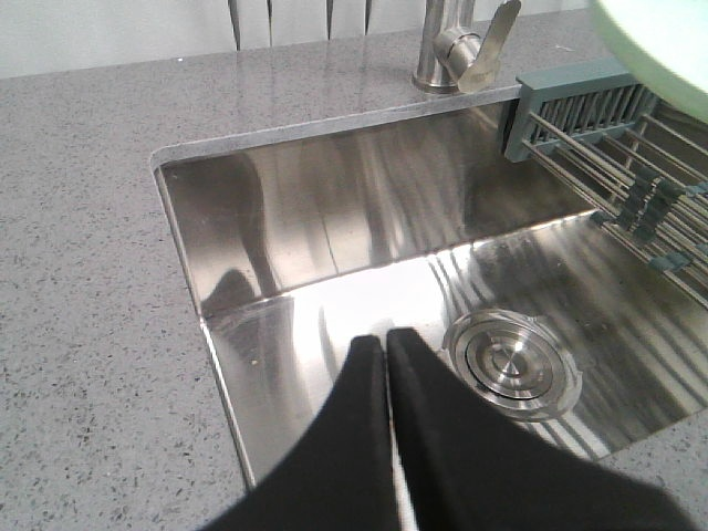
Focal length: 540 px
the depth at the surface at <501, 208>?
28.0 inches

For my depth test, please say which of the surface at <48, 94> and the shiny sink at <221, 254> is the farther object.
the shiny sink at <221, 254>

In this picture, how far from the camera is the surface at <466, 499>?
2.4 inches

Tell me the distance from the viewpoint to the surface at <258, 112>.
19.4 inches

What's the depth to the surface at <418, 185>?
25.1 inches

Give me the depth of the surface at <225, 126>.
18.4 inches

